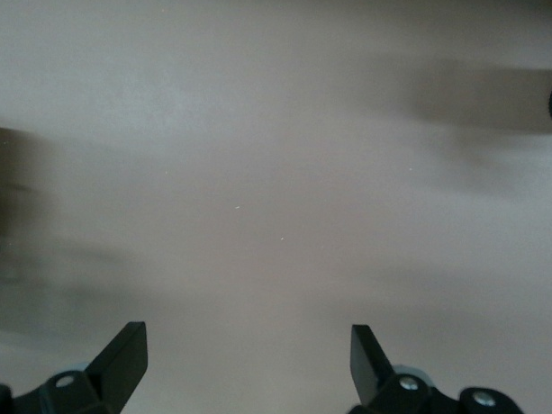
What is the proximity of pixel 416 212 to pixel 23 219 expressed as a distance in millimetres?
663

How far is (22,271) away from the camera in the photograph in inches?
23.89

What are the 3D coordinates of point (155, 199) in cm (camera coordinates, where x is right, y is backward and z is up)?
(-20.1, -58.0, 1.3)

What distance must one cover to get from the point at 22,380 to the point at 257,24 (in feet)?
2.449

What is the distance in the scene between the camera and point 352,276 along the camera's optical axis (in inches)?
22.70

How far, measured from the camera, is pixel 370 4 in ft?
1.735

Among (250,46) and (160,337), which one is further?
(160,337)

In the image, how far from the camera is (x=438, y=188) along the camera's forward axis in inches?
21.79

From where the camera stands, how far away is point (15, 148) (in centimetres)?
58.3

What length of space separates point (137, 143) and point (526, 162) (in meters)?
0.622

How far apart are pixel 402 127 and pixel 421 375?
0.412 metres

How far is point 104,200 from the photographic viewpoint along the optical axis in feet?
1.918

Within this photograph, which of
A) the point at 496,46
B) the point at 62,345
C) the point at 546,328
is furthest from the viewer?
the point at 62,345

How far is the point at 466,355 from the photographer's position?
58.1cm

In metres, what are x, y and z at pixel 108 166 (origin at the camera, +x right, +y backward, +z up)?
(-0.280, -0.578, 0.067)

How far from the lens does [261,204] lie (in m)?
0.571

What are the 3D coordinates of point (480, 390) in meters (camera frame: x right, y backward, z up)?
(0.061, -0.103, -0.055)

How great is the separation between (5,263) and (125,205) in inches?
9.69

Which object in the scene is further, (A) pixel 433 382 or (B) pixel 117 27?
(A) pixel 433 382

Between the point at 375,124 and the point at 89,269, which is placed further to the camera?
the point at 89,269

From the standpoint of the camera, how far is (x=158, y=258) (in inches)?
23.26

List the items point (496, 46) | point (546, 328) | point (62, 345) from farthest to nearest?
point (62, 345) > point (546, 328) > point (496, 46)

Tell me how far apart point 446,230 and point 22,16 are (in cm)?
76.8
